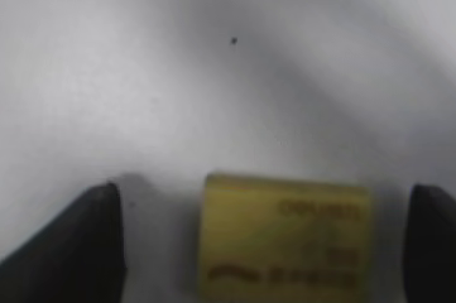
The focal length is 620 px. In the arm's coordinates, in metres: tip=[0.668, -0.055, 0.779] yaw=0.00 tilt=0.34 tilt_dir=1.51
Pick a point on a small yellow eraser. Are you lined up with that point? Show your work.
Small yellow eraser: pixel (282, 240)
Going straight down, the gripper lands at: (262, 245)
Error right in the picture ≈ 0.004 m
Error up in the picture ≈ 0.002 m
Picture right, in the arm's axes = (cos(yaw), sin(yaw)) = (cos(0.00), sin(0.00)) = (1.000, 0.000)
Picture up, in the arm's axes = (-sin(yaw), cos(yaw)) = (0.000, 1.000)
Move = error right × picture right + error up × picture up = 0.004 × (1.000, 0.000) + 0.002 × (0.000, 1.000) = (0.004, 0.002) m
New position = tip + move = (0.668, -0.055) + (0.004, 0.002) = (0.672, -0.053) m
Length of the move = √(0.004² + 0.002²) = 0.004 m
Lined up (within 0.02 m)? 0.004 < 0.02, so yes
